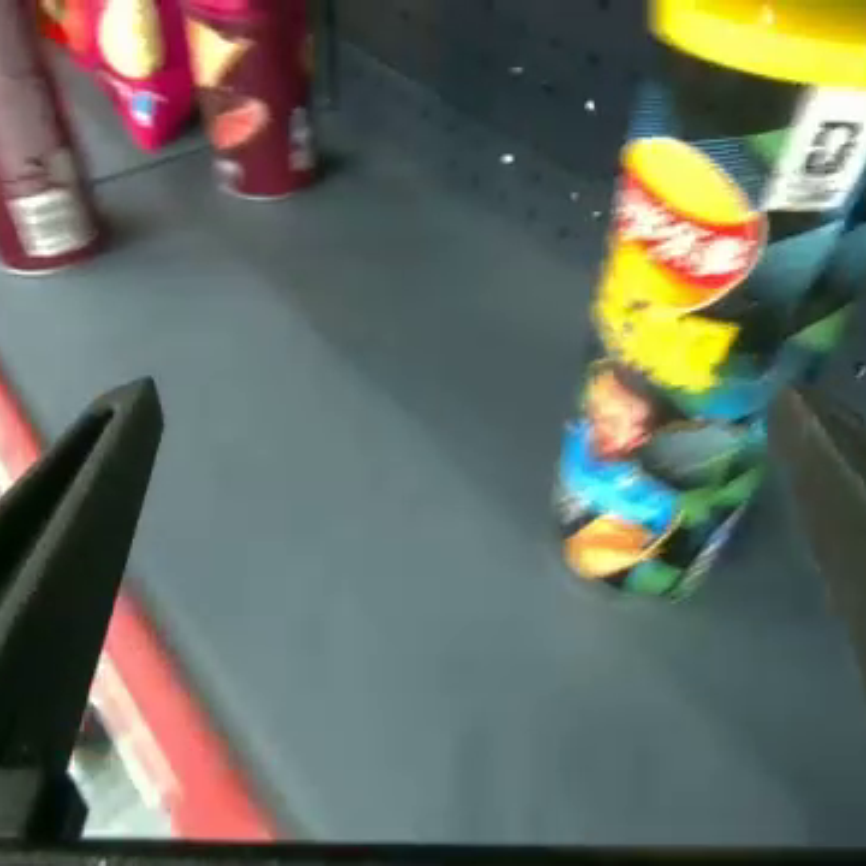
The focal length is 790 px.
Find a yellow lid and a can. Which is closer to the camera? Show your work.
Yellow lid: pixel (831, 44), depth ≈ 14.7 cm
Can: pixel (275, 145), depth ≈ 46.2 cm
Depths: 14.7 < 46.2
Closer to the camera: yellow lid
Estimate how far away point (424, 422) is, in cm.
36.6
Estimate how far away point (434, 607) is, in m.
0.300
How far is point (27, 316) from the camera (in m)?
0.410
